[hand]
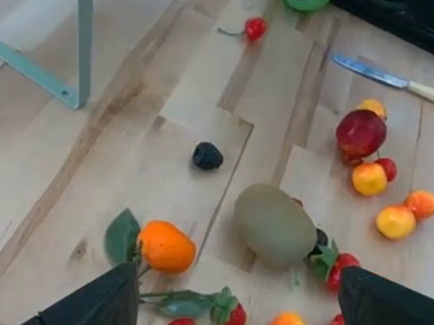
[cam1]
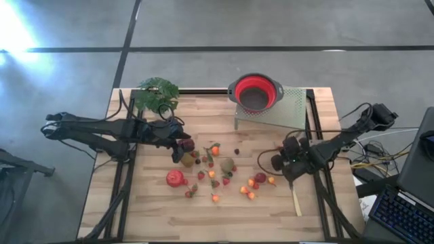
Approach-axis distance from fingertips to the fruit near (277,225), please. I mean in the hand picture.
Around 19.9 centimeters.

